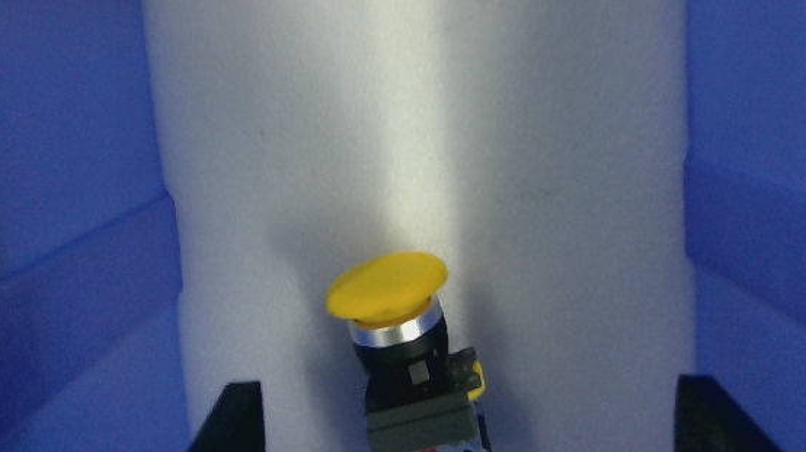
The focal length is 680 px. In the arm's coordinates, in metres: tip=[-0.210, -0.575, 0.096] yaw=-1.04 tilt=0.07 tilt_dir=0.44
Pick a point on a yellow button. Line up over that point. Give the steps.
Yellow button: pixel (392, 297)
Spot straight below the gripper: (450, 312)
Error right in the picture ≈ -0.019 m
Error up in the picture ≈ 0.013 m
Picture right, in the arm's axes = (cos(yaw), sin(yaw)) = (cos(-1.04), sin(-1.04)) = (0.506, -0.862)
Picture up, in the arm's axes = (-sin(yaw), cos(yaw)) = (0.862, 0.506)
Move = error right × picture right + error up × picture up = -0.019 × (0.506, -0.862) + 0.013 × (0.862, 0.506) = (0.002, 0.023) m
Goal = tip + move = (-0.210, -0.575) + (0.002, 0.023) = (-0.208, -0.552) m
Length of the move = √(0.002² + 0.023²) = 0.023 m
Lined up before moving (within 0.02 m)? 0.023 ≥ 0.02, so no
